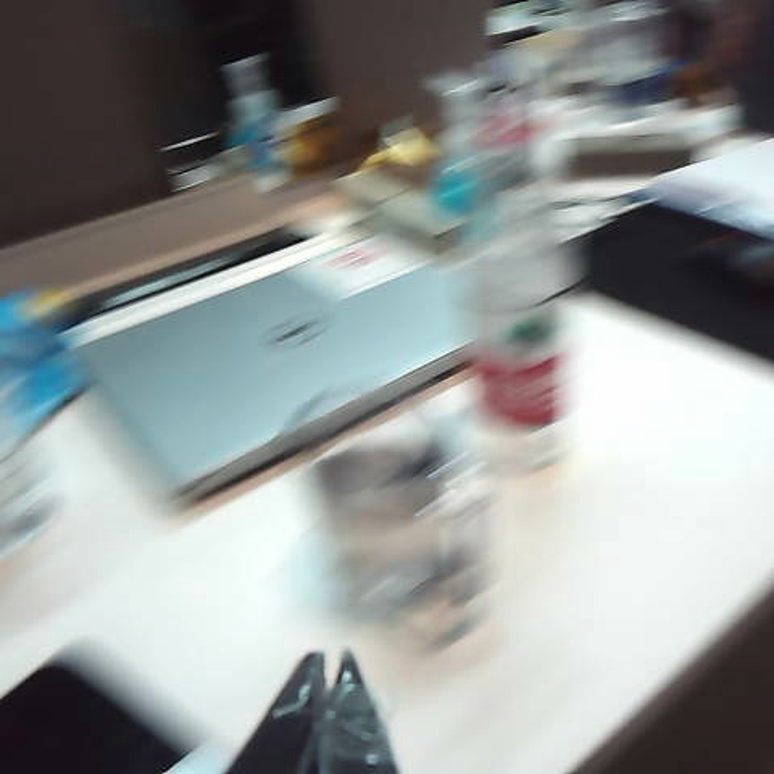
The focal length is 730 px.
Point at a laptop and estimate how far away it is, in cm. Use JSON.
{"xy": [220, 379], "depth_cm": 54.5}
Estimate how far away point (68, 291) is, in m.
0.749
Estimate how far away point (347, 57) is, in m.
0.864
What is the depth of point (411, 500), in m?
0.323
